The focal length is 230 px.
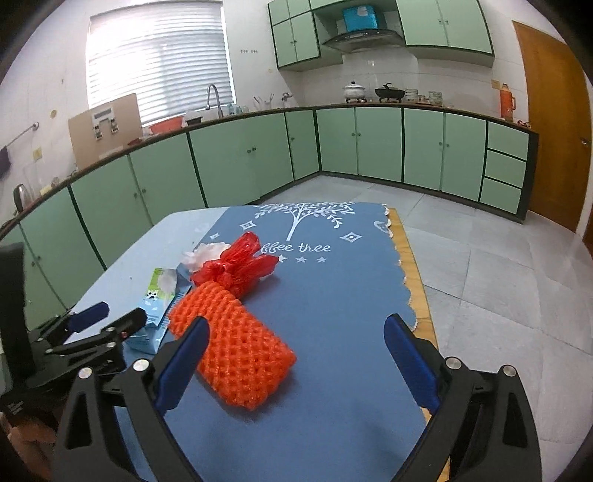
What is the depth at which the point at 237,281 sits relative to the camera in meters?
0.23

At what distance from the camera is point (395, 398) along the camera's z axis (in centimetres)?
13.9

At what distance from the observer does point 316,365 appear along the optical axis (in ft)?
0.58

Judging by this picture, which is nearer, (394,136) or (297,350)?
(297,350)

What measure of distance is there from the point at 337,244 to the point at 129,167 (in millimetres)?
1392

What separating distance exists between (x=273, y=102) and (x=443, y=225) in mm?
2190

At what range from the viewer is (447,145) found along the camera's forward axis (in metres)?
1.36

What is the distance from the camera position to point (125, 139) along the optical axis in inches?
42.50

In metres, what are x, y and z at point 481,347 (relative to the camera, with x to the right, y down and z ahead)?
(0.672, 0.343, 0.568)

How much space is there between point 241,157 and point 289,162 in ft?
1.78

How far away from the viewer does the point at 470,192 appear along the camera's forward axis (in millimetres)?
1401

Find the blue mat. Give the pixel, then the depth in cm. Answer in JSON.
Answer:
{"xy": [334, 297], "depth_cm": 24.1}

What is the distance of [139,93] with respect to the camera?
119.7 centimetres

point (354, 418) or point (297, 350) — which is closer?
point (354, 418)

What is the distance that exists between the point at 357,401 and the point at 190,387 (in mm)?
143

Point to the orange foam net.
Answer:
[230, 349]

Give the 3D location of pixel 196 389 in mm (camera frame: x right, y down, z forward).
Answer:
(-89, 121, 160)

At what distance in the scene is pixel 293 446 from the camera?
0.389 feet

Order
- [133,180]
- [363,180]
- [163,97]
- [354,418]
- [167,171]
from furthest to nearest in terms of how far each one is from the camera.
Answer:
[363,180] > [163,97] > [167,171] > [133,180] > [354,418]
